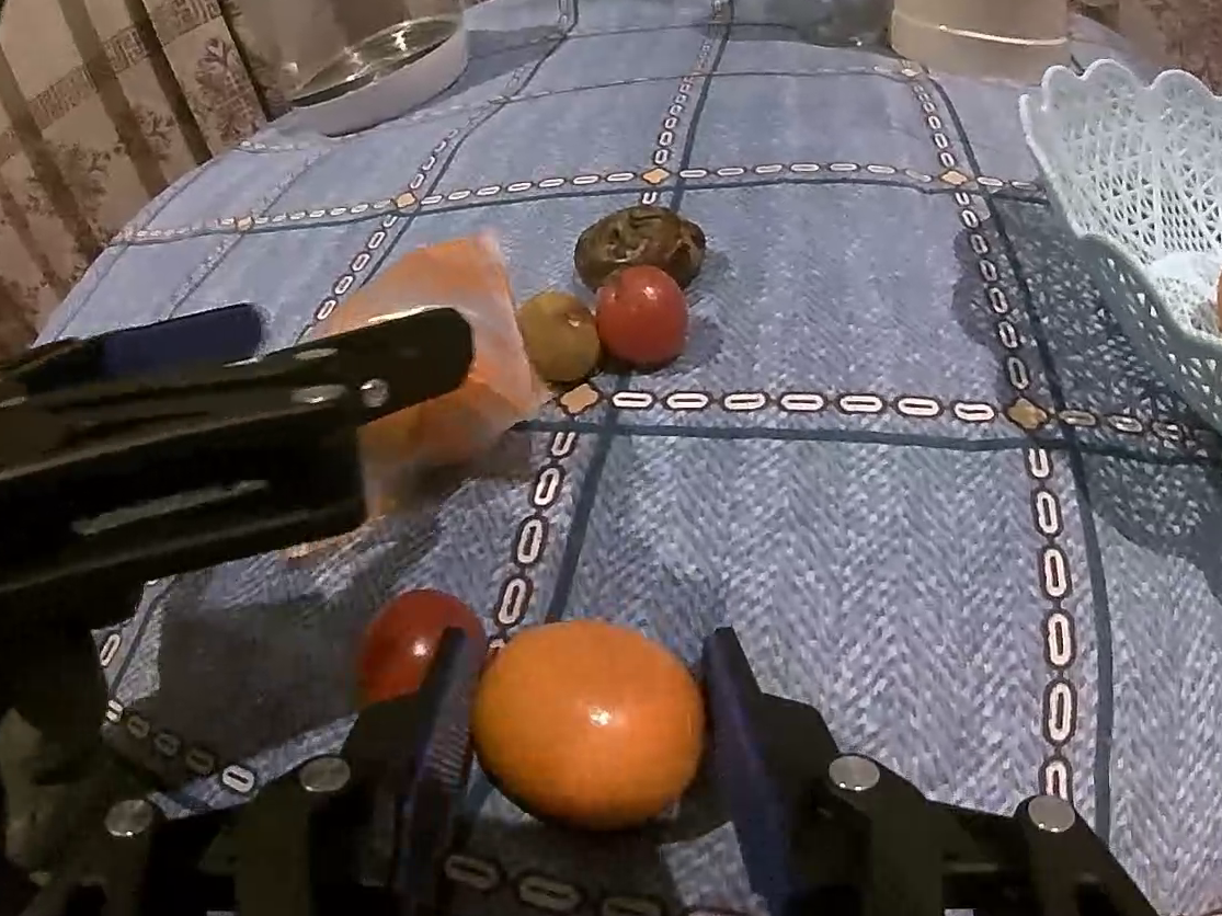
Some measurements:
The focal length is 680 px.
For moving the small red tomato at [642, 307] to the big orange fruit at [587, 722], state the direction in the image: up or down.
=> down
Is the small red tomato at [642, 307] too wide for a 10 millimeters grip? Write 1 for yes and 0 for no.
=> 1
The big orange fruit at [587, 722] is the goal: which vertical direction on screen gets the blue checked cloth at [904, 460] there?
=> down
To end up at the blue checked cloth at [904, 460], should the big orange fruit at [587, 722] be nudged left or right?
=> right
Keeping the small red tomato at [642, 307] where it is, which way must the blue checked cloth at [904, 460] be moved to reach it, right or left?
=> left
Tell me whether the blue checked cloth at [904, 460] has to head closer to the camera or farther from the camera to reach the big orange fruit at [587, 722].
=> closer
